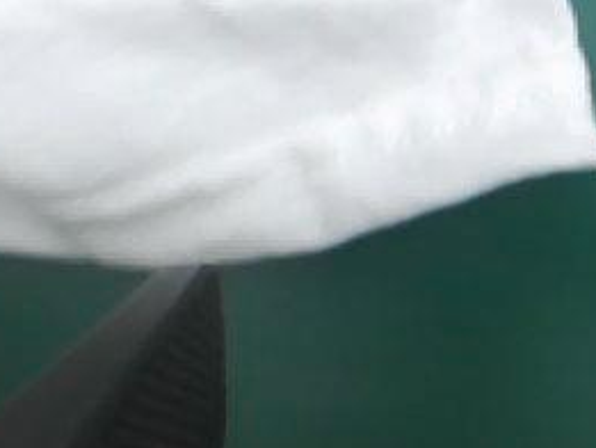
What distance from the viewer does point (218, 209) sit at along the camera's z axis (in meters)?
0.181

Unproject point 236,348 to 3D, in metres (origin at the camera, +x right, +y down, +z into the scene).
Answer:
(-0.009, 0.019, 0.188)

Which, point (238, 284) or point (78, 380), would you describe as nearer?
point (78, 380)

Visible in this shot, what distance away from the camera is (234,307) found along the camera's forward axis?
18.7 cm

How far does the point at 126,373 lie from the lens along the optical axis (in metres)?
0.099

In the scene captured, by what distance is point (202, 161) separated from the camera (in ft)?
0.586

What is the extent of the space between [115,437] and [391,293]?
0.308 feet

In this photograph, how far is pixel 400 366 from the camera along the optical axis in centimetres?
18.5

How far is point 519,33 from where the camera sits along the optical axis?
6.78 inches

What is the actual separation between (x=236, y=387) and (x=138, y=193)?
35 millimetres

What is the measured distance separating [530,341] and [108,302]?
68mm

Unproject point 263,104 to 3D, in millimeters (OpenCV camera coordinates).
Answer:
(-5, -19, 178)

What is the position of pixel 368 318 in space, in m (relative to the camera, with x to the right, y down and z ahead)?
(0.011, 0.015, 0.184)

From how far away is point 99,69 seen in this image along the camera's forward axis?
0.174m

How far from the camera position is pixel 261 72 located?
177mm

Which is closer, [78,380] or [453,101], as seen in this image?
[78,380]

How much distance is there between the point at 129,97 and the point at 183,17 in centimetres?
1.5

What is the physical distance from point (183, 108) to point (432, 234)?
4.4cm

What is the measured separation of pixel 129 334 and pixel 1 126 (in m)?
0.078

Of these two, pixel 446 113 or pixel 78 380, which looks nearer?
pixel 78 380

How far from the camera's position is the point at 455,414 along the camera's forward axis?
185 millimetres
